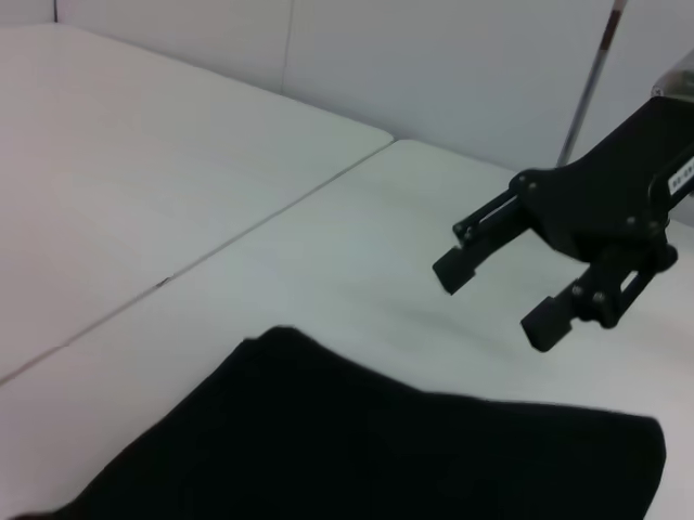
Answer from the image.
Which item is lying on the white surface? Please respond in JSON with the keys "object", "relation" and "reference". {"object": "black fabric-like item", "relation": "on", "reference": "white surface"}
Any idea how far the spot located at column 358, row 456 is from the point at column 449, row 378? Give it in mm. roughly 105 mm
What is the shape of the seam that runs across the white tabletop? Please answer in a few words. A thin, straight line.
Judging from the image, how far is the point at column 367, row 328 from the point at column 149, row 108? Give it in mm. roughly 441 mm
Tell me the distance between the camera and the point at column 47, row 414. Give it in mm. roughly 352 mm
depth of the spot located at column 358, row 456
Give it in mm. roughly 358 mm
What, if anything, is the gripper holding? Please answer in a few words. Nothing; it is empty.
